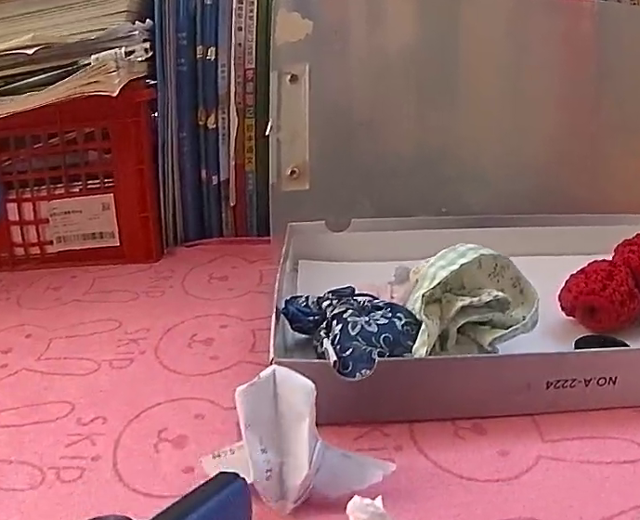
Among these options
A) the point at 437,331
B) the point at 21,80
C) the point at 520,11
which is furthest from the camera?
the point at 520,11

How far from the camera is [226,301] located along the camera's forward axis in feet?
1.546

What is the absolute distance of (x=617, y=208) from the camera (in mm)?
526

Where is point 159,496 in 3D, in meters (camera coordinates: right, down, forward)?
(-0.070, 0.097, 0.276)

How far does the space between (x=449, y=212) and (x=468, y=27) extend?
0.493 ft

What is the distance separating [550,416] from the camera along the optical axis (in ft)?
1.037

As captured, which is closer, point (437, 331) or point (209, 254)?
point (437, 331)

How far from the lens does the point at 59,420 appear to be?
333 millimetres

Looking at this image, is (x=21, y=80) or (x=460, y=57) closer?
(x=21, y=80)

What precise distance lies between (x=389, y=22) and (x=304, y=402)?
362mm

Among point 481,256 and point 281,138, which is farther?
point 281,138

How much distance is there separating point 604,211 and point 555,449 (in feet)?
0.970

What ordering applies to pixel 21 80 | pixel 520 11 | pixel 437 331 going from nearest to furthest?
pixel 437 331
pixel 21 80
pixel 520 11

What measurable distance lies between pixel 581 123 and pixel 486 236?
124mm

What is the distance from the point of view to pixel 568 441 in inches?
11.63

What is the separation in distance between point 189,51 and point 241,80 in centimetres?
4.8

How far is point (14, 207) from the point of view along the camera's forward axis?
54.3 cm

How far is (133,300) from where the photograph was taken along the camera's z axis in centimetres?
47.8

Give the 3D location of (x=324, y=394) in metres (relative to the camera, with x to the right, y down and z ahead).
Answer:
(0.001, 0.061, 0.313)

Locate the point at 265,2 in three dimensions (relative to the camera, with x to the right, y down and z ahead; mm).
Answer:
(-50, -208, 538)

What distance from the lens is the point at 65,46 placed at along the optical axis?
47.6 cm

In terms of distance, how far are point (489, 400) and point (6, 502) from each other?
0.229m

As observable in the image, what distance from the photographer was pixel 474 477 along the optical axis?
0.911 feet
